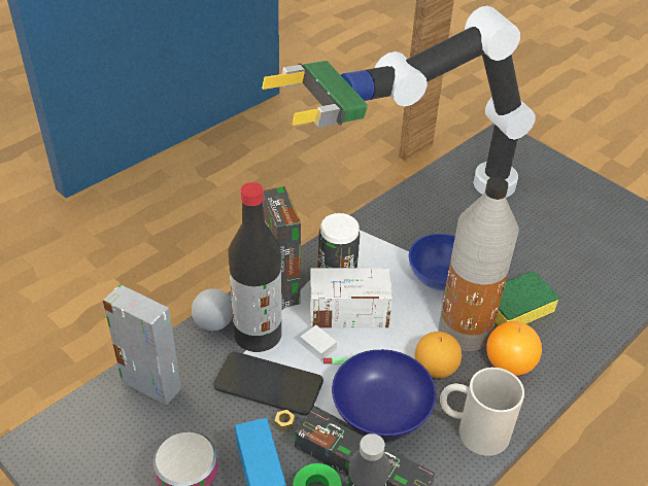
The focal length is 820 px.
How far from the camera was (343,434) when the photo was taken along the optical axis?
1.150 meters

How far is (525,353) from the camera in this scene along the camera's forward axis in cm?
122.7

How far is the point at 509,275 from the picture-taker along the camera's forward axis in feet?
4.712

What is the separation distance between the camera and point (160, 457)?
112.1cm

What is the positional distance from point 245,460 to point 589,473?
108.5cm

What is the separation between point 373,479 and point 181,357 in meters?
0.409

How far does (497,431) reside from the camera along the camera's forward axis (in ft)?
3.711

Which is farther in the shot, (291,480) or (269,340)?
(269,340)

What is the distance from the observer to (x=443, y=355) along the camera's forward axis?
122.6cm

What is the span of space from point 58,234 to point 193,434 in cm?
142.6

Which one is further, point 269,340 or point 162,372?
point 269,340

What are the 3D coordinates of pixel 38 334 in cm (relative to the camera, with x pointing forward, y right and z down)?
(214.6, -73.0, 23.3)

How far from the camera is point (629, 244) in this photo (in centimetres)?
150.3

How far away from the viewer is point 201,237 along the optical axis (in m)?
2.423

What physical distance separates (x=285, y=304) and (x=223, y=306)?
0.389 ft

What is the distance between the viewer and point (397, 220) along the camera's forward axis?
1532 mm

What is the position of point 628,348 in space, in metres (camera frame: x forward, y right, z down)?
(2.157, 0.811, 0.281)

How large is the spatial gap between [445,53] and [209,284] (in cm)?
116.6

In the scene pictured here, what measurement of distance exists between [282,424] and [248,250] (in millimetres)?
256

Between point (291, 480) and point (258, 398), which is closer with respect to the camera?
point (291, 480)

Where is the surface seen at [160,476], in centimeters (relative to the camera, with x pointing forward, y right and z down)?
(110.3, -21.7, 30.9)
